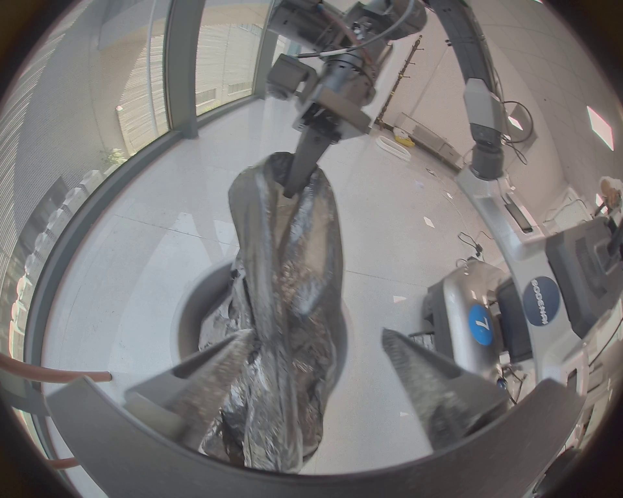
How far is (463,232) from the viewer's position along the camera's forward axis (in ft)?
3.583

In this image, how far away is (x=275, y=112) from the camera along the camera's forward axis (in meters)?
1.515

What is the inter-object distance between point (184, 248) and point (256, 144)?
82.2 cm

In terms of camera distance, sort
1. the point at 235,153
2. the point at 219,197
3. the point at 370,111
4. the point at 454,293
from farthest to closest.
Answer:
1. the point at 370,111
2. the point at 235,153
3. the point at 219,197
4. the point at 454,293

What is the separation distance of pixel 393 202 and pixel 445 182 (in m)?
1.636

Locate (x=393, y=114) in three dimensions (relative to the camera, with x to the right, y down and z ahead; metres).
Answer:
(1.436, -2.351, 2.299)

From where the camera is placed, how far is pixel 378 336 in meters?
0.469

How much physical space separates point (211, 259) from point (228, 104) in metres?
1.585

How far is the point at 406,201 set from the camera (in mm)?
1025

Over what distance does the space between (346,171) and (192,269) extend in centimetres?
99.5

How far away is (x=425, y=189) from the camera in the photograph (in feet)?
4.291

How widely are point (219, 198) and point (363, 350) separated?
742 millimetres

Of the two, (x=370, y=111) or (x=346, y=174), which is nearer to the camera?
(x=346, y=174)

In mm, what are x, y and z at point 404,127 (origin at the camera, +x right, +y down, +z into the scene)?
(1670, -2175, 2397)

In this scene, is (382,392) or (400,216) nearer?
(382,392)

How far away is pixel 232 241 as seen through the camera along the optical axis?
524 mm

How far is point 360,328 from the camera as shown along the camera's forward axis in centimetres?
47.0

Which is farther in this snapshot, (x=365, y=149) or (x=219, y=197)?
(x=365, y=149)

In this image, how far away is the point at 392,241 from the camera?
0.738 meters

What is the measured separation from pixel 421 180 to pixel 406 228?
0.990m

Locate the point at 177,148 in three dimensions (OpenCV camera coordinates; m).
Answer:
(-0.794, -0.593, 0.738)

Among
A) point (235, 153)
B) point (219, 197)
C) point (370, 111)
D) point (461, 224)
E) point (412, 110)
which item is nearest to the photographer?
point (219, 197)

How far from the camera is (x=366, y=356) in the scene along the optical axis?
42.3cm
